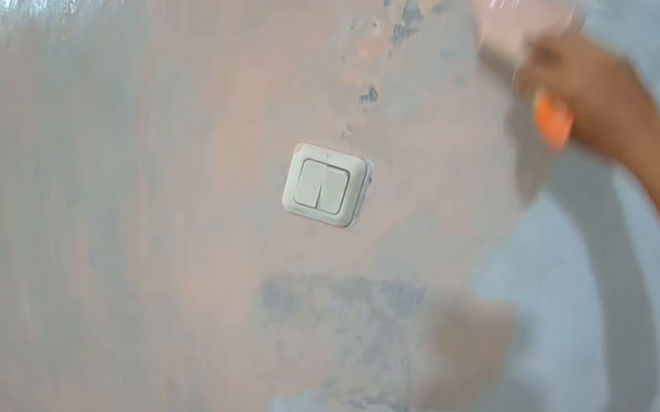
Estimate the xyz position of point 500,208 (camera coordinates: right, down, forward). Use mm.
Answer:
(185, 0, 440)

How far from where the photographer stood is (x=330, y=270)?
1.637 feet

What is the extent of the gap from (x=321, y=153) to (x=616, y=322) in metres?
0.434

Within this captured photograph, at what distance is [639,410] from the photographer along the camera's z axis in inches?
19.29

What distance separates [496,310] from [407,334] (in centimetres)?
11.4

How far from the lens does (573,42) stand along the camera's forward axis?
27.2 cm

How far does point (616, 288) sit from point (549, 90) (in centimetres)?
31.4

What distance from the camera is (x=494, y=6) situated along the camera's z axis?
0.375m

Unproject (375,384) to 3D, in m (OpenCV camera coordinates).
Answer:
(0.057, 0.241, 0.540)

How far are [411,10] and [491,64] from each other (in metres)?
0.097

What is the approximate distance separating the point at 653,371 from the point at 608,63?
49.7cm

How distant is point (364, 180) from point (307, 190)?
62mm

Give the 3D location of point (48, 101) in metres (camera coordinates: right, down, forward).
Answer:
(-0.408, -0.159, 0.501)

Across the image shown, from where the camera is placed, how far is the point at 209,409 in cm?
61.3

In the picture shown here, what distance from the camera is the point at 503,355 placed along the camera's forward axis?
0.497 m

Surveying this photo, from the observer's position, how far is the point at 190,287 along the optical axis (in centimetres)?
53.8

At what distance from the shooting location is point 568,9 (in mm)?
361

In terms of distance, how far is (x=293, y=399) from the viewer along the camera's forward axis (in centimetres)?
57.4
